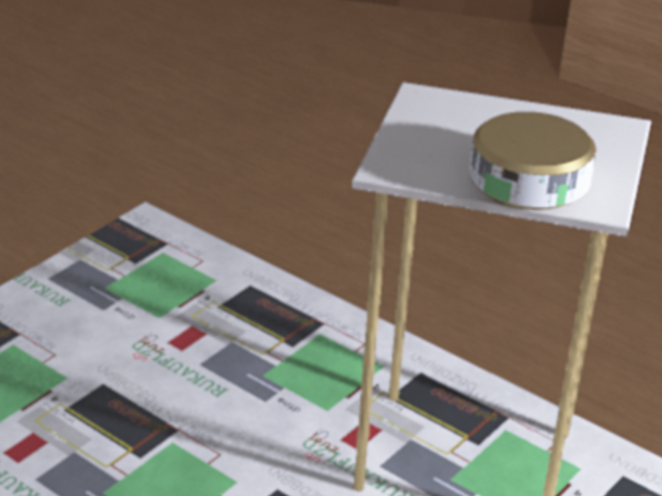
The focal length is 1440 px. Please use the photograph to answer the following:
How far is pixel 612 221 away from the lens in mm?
1007

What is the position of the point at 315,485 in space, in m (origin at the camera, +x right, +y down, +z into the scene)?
(-0.013, 0.202, 1.223)

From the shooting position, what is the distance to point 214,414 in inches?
50.86

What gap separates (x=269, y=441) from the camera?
126.6cm

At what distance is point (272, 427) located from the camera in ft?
4.206

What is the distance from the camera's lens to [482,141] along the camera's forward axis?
1021mm

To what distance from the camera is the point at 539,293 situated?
296.5cm

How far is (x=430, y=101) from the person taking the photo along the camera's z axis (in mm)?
1140

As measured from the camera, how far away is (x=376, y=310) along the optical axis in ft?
3.652

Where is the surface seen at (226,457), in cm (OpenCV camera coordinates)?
(-9.0, 18.2, 124.6)

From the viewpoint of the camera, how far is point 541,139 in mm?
1026

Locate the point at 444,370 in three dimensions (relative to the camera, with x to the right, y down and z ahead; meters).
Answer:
(0.106, 0.115, 1.361)
